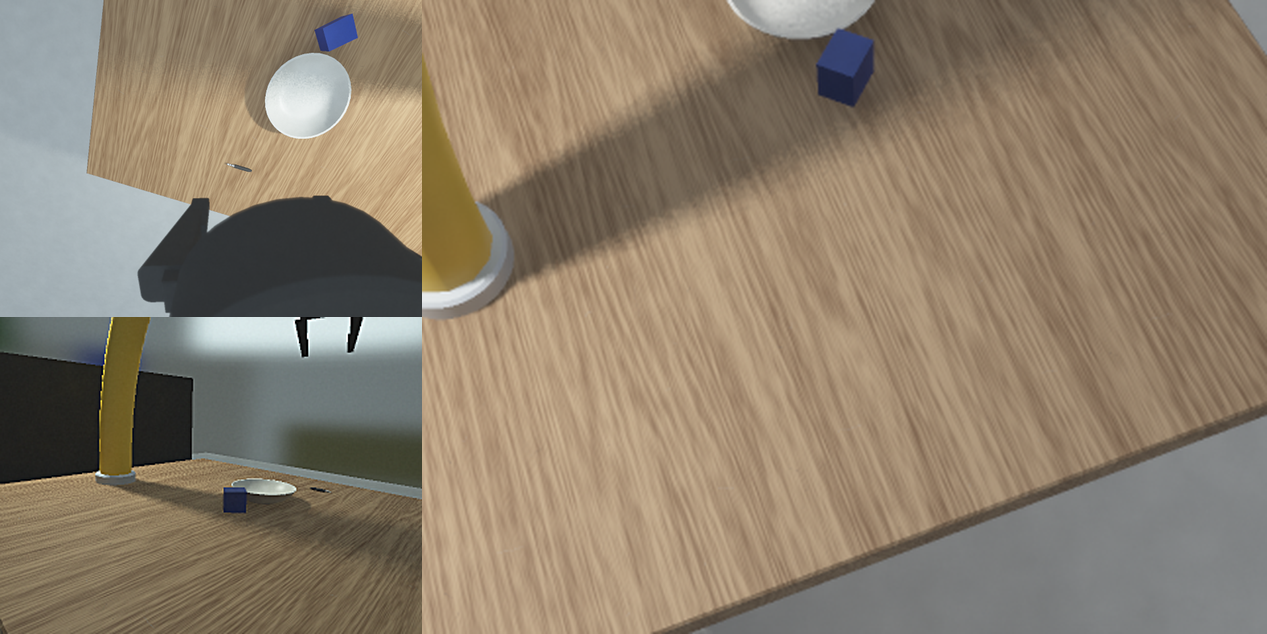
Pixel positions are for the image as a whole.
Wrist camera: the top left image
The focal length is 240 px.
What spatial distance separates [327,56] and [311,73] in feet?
0.118

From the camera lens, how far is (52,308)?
6.686 feet

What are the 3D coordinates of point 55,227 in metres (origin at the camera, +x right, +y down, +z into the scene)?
(-1.008, 0.451, 1.641)

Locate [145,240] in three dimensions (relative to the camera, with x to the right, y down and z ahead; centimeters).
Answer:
(-42.8, 54.7, 162.0)

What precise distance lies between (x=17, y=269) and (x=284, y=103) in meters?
2.310

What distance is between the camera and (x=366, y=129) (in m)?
0.376

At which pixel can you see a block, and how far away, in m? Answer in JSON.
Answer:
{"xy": [336, 33], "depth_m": 0.292}

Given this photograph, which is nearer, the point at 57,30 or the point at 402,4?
the point at 402,4

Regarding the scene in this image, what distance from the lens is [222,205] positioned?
0.472 metres

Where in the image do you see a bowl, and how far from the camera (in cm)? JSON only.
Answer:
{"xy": [308, 96], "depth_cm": 36.0}

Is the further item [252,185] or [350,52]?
[252,185]

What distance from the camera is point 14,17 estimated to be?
110.9 centimetres

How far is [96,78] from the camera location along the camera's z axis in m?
0.390

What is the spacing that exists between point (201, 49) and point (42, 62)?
3.830 feet

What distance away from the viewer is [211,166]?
436 millimetres

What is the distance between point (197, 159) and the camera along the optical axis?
17.04 inches

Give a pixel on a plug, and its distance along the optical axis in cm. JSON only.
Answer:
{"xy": [240, 168], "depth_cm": 42.4}

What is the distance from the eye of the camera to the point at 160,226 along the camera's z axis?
1.554 meters

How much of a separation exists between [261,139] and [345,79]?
15.3 centimetres
